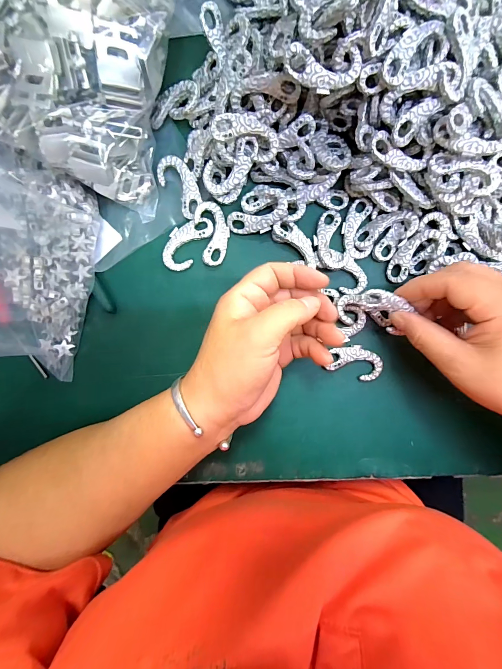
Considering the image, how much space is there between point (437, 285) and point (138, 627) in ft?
0.826

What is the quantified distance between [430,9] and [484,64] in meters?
0.053

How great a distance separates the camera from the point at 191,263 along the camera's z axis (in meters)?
0.260

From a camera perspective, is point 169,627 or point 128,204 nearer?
point 169,627

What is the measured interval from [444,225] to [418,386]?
0.133 m

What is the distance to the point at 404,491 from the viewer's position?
346 millimetres

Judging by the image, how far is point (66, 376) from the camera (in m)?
0.266

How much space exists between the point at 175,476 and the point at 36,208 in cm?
21.5

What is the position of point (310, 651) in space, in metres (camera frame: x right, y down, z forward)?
(0.028, 0.147, 0.148)

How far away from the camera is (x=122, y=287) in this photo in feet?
0.867

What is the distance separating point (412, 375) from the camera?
0.873 feet

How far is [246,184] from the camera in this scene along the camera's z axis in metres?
0.260

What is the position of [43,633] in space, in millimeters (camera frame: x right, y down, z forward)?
(-101, 145, 159)

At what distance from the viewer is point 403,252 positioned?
253 mm

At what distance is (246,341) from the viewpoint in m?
0.182

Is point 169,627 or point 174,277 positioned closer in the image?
point 169,627

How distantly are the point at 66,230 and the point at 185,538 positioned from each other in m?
0.228

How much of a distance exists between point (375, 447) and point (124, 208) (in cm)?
28.7

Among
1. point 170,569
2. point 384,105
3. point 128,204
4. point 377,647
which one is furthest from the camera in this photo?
point 128,204

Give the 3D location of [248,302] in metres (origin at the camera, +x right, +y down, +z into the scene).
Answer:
(-0.001, -0.021, 0.208)

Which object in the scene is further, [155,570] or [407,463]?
[407,463]

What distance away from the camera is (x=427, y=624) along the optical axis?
0.161m

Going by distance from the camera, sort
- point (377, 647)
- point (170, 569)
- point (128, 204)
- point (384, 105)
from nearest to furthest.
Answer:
point (377, 647) → point (170, 569) → point (384, 105) → point (128, 204)
